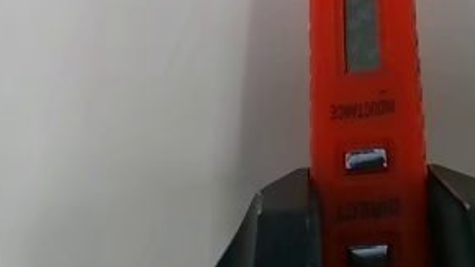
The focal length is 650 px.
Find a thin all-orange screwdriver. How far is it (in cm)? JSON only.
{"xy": [361, 40], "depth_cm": 9.3}
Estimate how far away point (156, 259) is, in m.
0.104
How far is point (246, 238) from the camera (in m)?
0.076
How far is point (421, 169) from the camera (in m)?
0.088
